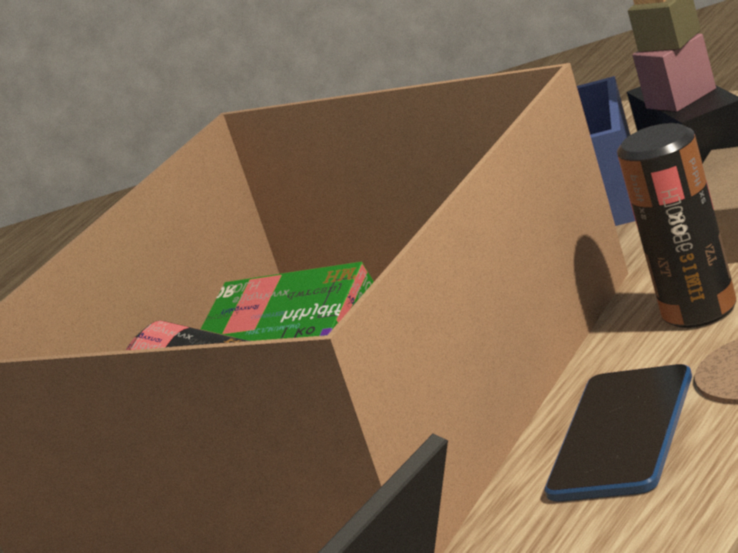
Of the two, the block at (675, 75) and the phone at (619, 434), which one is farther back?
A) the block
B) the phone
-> A)
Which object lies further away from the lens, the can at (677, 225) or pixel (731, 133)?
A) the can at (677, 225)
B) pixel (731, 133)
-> B)
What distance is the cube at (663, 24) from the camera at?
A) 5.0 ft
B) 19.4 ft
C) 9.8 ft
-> A)
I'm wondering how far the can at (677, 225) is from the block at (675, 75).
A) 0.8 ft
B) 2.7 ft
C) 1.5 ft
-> A)
